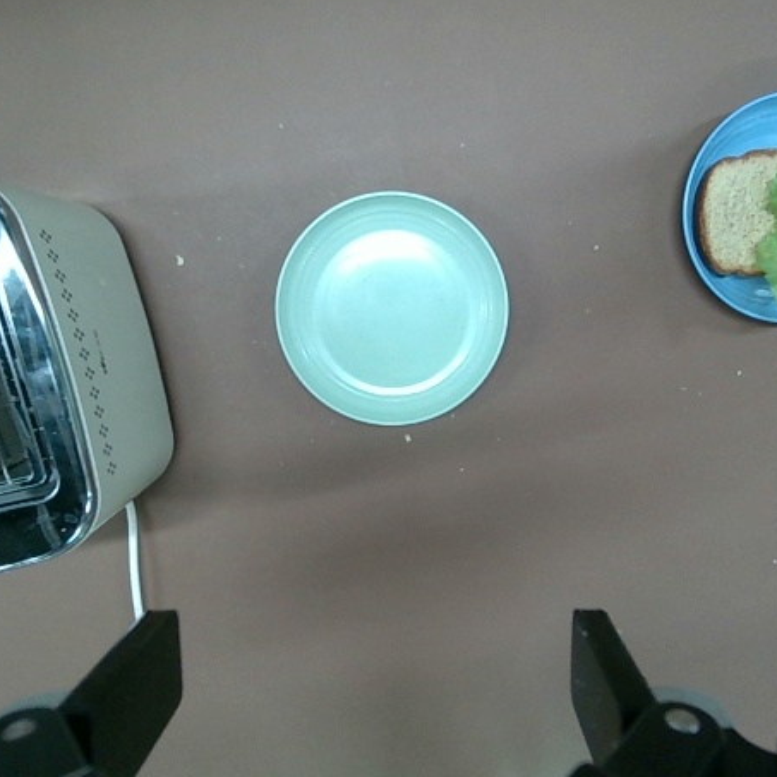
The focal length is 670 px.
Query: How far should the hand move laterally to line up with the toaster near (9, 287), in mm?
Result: left: 236 mm
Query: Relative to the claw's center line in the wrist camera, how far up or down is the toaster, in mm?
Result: up: 93 mm
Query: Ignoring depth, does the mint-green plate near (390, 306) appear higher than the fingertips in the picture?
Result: yes
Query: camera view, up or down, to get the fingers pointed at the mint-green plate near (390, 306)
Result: up
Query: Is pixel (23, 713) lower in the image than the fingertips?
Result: yes
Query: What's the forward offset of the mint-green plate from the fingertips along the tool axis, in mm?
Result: 427 mm
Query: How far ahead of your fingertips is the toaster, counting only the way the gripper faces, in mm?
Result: 239 mm
